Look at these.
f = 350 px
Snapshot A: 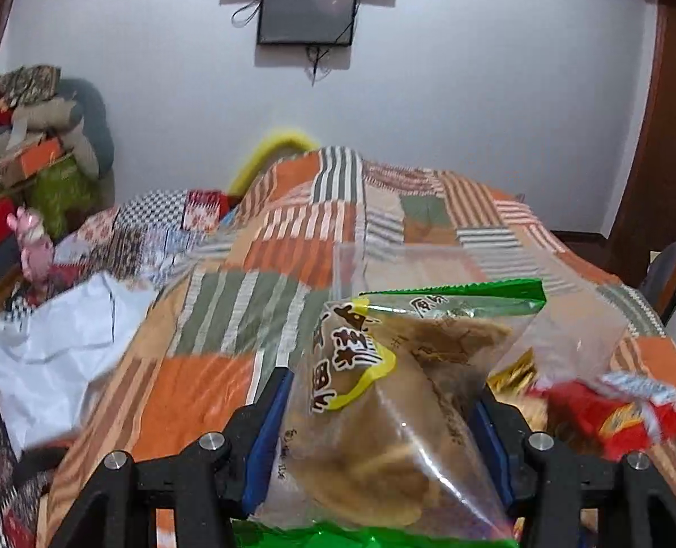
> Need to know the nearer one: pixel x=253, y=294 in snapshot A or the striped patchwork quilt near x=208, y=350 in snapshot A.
the striped patchwork quilt near x=208, y=350 in snapshot A
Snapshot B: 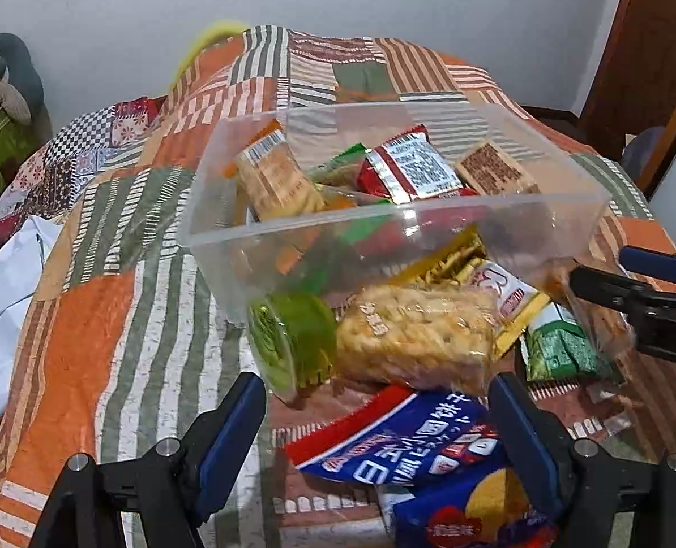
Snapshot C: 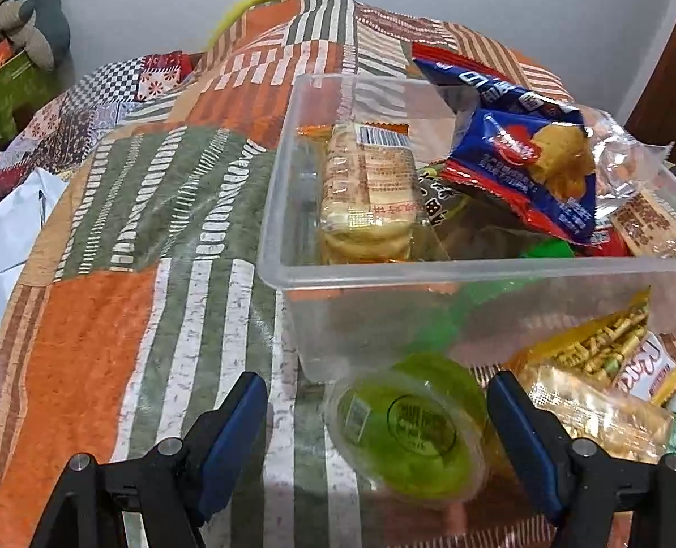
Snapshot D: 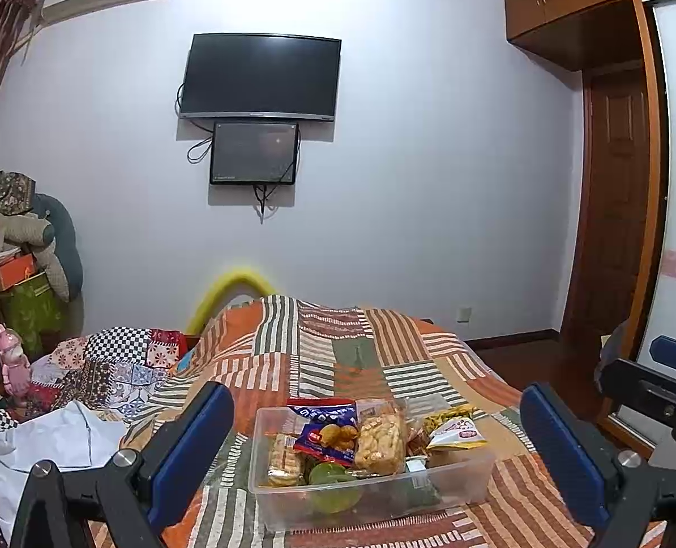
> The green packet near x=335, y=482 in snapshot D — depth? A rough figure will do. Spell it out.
two hundred eighty-nine millimetres
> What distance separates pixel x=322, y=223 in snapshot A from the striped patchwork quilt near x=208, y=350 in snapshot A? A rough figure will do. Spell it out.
three hundred forty millimetres
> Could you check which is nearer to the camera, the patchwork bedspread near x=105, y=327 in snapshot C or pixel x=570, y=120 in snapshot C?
pixel x=570, y=120 in snapshot C
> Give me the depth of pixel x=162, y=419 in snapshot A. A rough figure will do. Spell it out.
two hundred sixty-three millimetres
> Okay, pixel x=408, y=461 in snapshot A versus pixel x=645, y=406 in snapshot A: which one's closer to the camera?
pixel x=408, y=461 in snapshot A
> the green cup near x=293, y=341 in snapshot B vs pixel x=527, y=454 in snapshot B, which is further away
the green cup near x=293, y=341 in snapshot B
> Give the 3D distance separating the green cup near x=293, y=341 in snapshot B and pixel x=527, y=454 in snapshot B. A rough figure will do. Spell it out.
one hundred six millimetres
